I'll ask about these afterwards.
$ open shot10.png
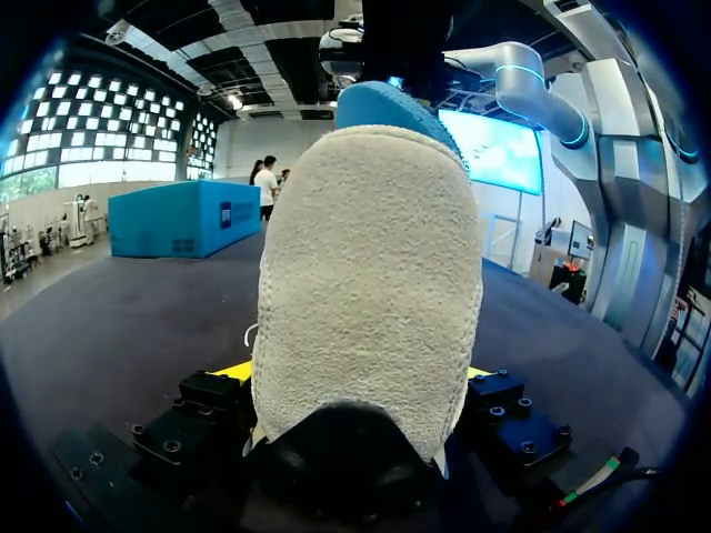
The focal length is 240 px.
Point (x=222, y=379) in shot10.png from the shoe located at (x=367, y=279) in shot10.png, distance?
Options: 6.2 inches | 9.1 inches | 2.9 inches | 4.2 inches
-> 2.9 inches
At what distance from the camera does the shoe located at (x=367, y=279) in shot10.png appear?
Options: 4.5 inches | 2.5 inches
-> 2.5 inches
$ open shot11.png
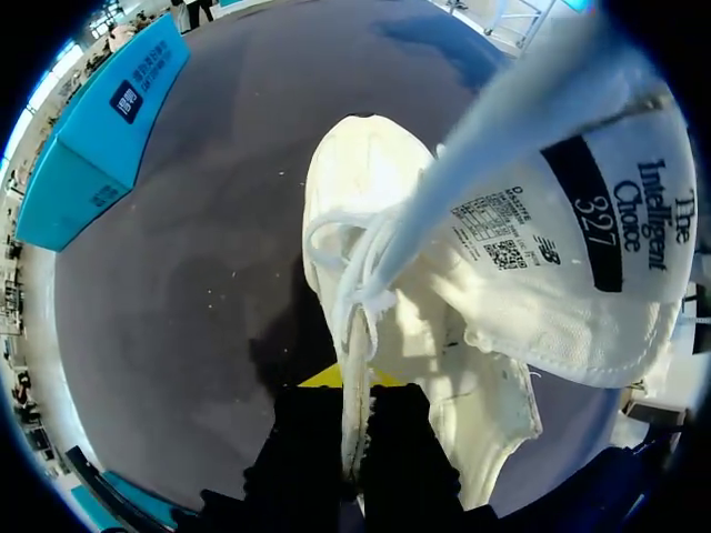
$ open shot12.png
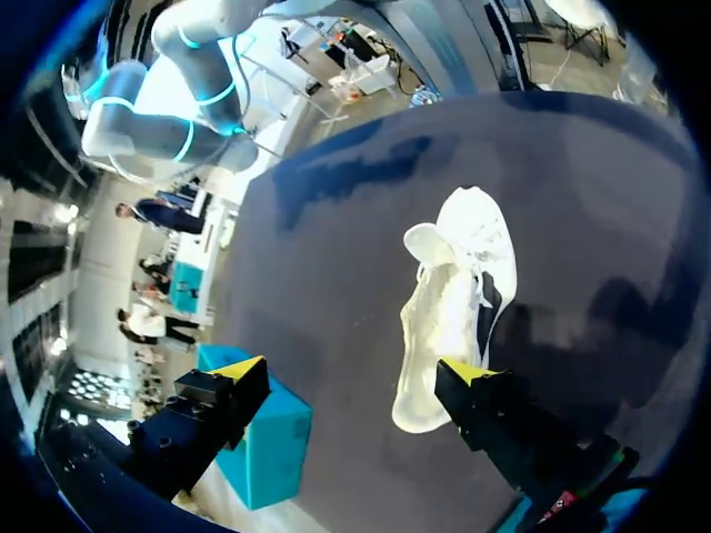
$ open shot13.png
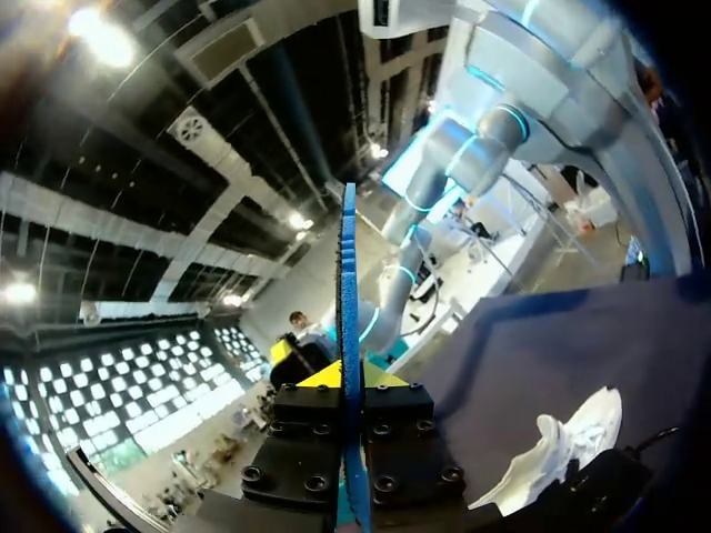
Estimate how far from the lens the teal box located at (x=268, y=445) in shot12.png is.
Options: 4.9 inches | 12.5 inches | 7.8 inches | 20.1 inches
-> 12.5 inches
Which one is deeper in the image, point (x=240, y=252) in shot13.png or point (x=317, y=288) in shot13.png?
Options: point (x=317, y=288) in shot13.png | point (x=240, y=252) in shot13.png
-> point (x=317, y=288) in shot13.png
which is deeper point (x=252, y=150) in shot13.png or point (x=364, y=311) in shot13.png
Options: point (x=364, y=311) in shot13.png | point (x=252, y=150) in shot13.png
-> point (x=252, y=150) in shot13.png
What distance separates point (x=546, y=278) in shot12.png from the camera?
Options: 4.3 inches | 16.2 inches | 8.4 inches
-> 8.4 inches
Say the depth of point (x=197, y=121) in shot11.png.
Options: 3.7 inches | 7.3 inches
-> 7.3 inches
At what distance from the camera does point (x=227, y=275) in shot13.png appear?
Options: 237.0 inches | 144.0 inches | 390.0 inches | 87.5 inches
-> 237.0 inches
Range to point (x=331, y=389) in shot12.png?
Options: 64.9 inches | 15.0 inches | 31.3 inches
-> 15.0 inches
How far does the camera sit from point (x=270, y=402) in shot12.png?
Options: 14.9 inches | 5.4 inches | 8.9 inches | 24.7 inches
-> 14.9 inches
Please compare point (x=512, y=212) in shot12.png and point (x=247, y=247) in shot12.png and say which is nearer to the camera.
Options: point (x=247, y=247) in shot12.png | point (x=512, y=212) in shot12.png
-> point (x=512, y=212) in shot12.png
